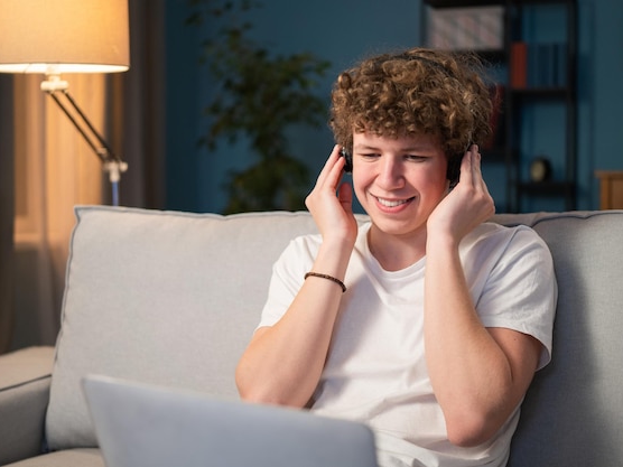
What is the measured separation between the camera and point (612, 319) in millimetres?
1478

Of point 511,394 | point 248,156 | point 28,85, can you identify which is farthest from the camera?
point 248,156

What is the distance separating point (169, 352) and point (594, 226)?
2.64 ft

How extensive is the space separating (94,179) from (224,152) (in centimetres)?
146

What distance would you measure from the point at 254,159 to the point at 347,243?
402 cm

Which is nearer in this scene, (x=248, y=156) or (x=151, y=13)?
(x=151, y=13)

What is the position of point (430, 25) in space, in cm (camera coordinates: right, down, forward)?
(67, -117, 523)

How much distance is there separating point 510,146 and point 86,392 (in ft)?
14.1

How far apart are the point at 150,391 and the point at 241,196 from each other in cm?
414

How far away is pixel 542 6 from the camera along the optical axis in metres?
5.11

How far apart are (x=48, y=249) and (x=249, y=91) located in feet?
4.81

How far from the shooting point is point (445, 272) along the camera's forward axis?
1363 millimetres

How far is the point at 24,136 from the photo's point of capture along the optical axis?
3.84 meters

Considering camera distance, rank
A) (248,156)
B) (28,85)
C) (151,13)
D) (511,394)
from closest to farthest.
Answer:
(511,394)
(28,85)
(151,13)
(248,156)

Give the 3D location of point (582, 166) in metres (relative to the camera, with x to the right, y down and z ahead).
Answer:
(1.48, -0.37, 5.11)

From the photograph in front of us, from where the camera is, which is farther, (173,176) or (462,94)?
(173,176)

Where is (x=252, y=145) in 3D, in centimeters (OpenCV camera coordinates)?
(-31, -46, 485)

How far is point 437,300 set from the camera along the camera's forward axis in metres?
1.35

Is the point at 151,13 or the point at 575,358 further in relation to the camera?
the point at 151,13

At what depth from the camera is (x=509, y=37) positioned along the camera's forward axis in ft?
16.2

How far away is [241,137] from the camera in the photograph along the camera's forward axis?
18.1 feet

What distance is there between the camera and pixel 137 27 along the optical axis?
4481 mm

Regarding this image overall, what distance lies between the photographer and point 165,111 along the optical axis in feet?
16.6
